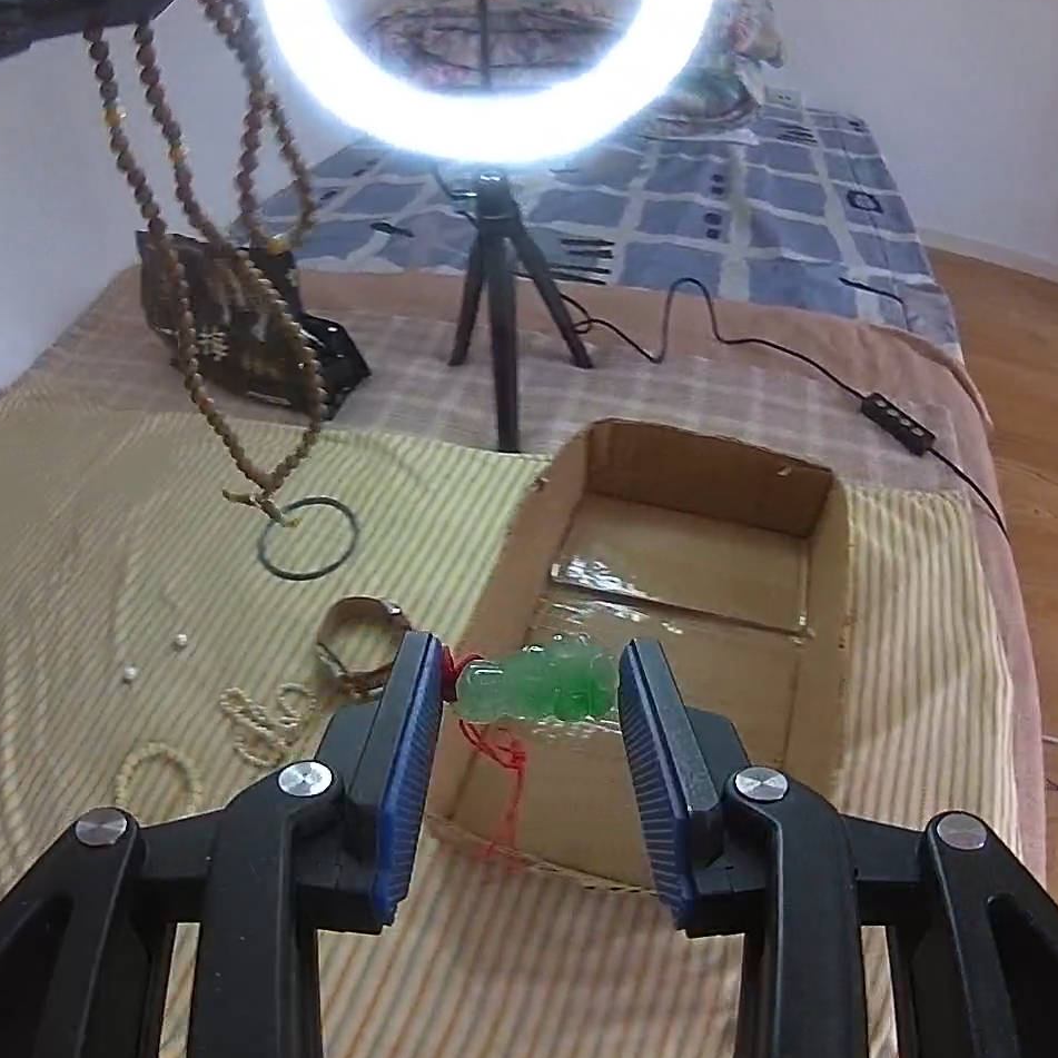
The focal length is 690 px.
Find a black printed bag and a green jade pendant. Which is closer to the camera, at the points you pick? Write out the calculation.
Black printed bag: pixel (261, 346), depth: about 52.0 cm
Green jade pendant: pixel (545, 685), depth: about 11.6 cm
Comparison: 11.6 < 52.0
Closer to the camera: green jade pendant
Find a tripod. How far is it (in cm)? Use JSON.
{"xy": [496, 256], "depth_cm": 45.5}
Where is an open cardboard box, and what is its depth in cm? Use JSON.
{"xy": [695, 480], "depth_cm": 42.1}
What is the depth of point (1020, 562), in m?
0.773
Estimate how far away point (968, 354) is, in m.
1.130
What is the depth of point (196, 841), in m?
0.066
